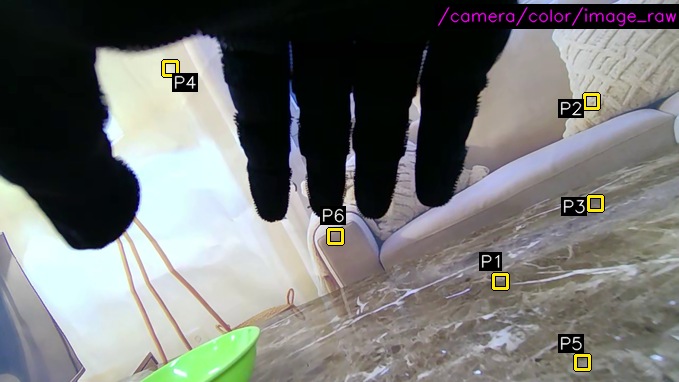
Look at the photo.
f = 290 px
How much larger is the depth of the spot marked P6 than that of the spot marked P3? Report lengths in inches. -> 6.7
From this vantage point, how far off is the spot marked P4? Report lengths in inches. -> 21.2
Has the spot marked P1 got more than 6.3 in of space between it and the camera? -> yes
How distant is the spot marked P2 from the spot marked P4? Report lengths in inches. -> 27.9
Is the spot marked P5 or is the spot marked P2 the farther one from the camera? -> spot marked P2
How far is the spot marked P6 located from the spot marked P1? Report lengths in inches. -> 11.9
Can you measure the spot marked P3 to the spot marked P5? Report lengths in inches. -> 11.9
